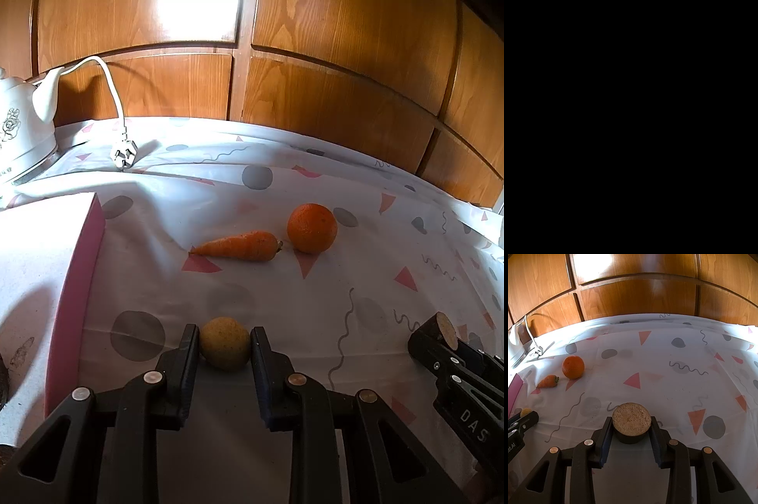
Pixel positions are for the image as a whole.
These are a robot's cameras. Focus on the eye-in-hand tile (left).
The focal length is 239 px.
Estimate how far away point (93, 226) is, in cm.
14.2
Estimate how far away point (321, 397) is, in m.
0.066
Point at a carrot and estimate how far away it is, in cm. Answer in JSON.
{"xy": [238, 245], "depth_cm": 15.6}
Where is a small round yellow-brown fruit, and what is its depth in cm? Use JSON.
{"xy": [224, 343], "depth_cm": 10.6}
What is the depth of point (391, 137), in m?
0.295
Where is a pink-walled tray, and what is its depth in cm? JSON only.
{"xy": [77, 279], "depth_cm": 11.2}
